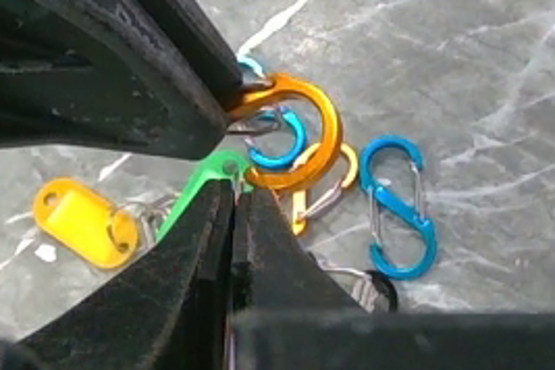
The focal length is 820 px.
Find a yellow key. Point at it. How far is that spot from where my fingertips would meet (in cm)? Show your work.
Where the fingertips would meet: pixel (254, 192), depth ~ 14.9 cm
Yellow key: pixel (100, 231), depth ~ 30.7 cm
Forward = object depth - fingertip depth = 30.7 - 14.9 = 15.8 cm
Right of the fingertips ~ -6.1 cm
Down from the fingertips ~ 3.2 cm
Straight-line distance = sqrt(forward**2 + right**2 + down**2) = sqrt(15.8**2 + (-6.1)**2 + 3.2**2) = 17.2 cm
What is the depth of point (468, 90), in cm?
30.3
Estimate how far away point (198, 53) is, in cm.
14.6
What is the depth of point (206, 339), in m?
0.08
